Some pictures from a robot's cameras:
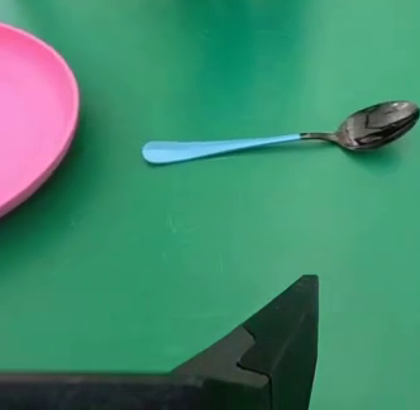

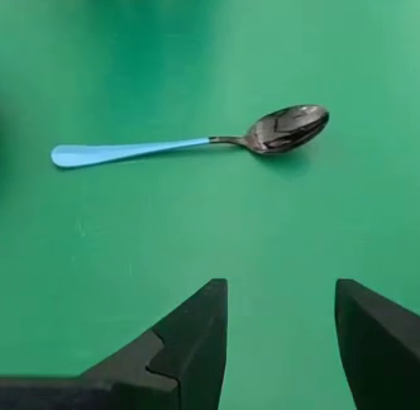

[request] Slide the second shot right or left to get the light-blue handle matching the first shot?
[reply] Right.
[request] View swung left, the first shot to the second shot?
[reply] No.
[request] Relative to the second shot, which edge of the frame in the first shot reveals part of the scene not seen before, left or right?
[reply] Left.
